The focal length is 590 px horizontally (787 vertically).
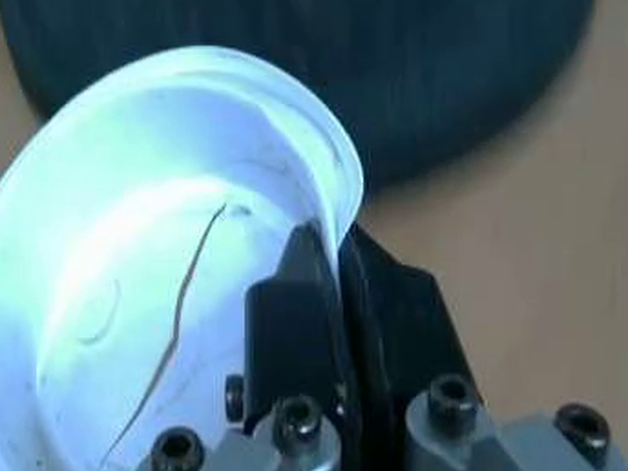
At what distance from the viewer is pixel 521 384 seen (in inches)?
8.89

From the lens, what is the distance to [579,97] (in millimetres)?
283

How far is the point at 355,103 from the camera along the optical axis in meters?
0.277

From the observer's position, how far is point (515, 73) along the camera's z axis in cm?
28.4

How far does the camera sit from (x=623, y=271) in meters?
0.245

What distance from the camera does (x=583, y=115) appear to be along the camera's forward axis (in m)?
0.278

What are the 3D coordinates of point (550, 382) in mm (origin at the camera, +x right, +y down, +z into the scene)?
(88, 41, 226)

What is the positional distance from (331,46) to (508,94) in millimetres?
84

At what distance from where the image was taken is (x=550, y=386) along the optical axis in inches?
8.88

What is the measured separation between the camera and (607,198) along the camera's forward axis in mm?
260

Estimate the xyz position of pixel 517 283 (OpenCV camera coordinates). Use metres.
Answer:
(0.081, 0.015, 0.243)

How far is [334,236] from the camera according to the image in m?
0.138

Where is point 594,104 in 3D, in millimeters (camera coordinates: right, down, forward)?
(127, -45, 281)
